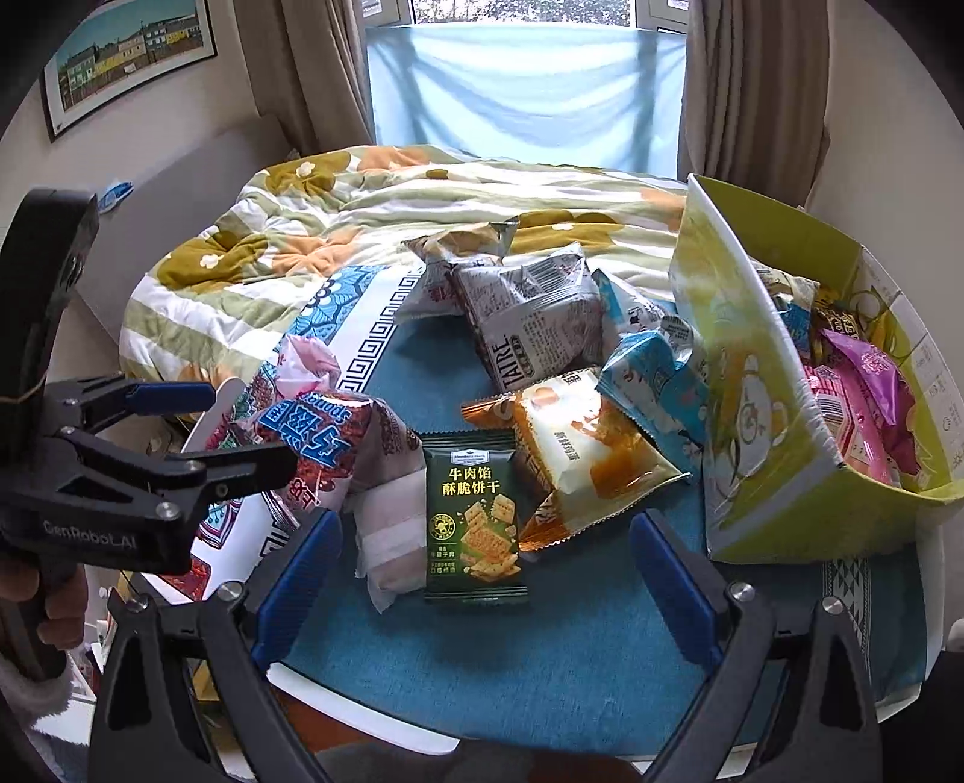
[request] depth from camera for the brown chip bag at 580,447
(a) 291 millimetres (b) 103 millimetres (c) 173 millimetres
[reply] c
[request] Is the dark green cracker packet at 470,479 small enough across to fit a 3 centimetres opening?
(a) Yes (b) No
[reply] b
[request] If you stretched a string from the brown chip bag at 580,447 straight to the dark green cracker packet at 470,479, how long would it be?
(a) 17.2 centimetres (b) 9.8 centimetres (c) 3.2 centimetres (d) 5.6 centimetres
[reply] d
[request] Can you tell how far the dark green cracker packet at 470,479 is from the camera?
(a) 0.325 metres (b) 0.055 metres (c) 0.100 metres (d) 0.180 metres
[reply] d
